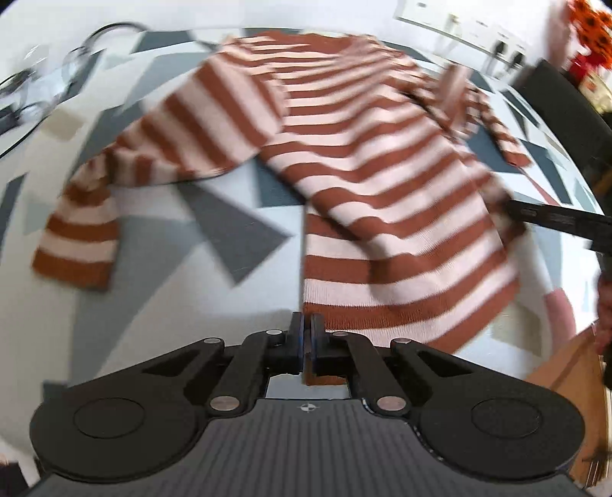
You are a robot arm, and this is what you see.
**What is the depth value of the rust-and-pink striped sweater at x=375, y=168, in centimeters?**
Somewhere near 23.7 centimeters.

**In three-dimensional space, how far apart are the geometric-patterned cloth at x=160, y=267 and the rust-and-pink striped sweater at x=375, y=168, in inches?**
7.4 inches

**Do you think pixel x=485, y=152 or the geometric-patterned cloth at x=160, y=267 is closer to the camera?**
The geometric-patterned cloth at x=160, y=267, by the look of it.

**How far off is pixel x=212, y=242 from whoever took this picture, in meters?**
The camera is 0.195 meters from pixel x=212, y=242.

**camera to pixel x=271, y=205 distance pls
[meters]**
Looks like 0.217 meters.

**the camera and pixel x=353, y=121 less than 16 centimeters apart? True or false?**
False

